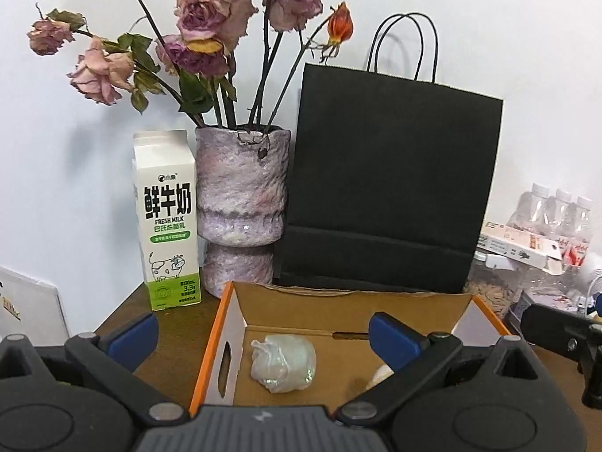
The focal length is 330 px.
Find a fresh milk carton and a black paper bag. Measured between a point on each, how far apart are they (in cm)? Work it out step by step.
Fresh milk carton: at (166, 181), depth ≈ 37.2 cm
Black paper bag: at (389, 181), depth ≈ 36.7 cm
Offset in the image plane ≈ 26.2 cm
Depth offset = 37.2 - 36.7 = 0.5 cm
Straight-line distance = sqrt(offset in the image plane^2 + depth offset^2) = sqrt(26.2^2 + 0.5^2) = 26.2 cm
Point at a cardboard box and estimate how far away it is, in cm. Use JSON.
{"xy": [333, 319], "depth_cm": 39.2}
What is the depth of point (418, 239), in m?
0.38
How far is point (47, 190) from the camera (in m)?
0.61
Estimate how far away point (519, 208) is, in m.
0.43
